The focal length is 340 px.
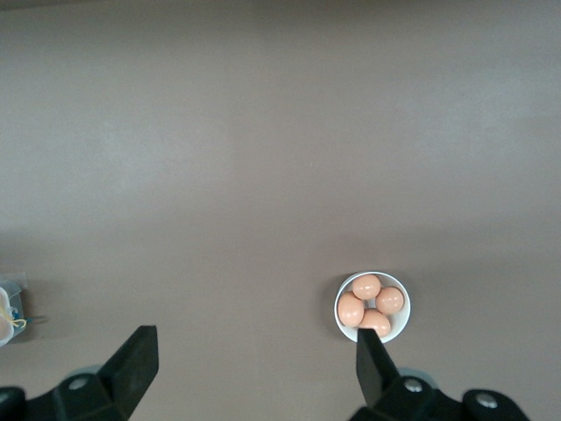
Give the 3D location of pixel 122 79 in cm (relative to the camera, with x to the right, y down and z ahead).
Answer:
(-25.4, -21.0, 53.4)

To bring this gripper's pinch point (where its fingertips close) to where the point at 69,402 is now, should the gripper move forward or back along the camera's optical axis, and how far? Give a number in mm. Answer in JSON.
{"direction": "back", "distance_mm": 67}

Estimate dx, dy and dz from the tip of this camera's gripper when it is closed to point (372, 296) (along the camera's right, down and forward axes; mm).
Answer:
(150, 70, 358)

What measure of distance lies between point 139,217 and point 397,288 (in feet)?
1.42

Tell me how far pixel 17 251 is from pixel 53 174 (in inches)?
5.85

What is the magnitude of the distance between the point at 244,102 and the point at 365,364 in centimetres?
47.8

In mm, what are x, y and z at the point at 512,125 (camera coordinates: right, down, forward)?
(369, -138, 539)

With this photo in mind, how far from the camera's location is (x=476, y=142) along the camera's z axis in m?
0.54

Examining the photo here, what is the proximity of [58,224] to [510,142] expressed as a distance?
0.75 metres

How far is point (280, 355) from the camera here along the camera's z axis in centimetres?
58.1

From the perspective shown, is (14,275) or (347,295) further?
(14,275)

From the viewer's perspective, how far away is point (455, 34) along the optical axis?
525 millimetres

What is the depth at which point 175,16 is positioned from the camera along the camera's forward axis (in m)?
0.52

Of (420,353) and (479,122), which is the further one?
(420,353)

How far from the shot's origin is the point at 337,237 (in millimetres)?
560

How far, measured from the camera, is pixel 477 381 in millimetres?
582

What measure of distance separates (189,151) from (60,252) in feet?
0.92

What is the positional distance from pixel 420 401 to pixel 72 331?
64.8cm

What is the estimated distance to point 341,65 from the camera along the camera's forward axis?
53.0cm

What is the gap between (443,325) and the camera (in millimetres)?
573

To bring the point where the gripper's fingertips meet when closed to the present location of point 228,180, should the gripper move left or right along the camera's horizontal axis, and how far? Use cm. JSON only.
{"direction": "left", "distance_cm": 7.7}

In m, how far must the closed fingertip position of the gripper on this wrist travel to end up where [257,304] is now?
0.42

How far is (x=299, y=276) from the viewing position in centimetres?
56.7

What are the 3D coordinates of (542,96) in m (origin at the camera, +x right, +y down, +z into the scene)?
(0.412, -0.184, 0.533)
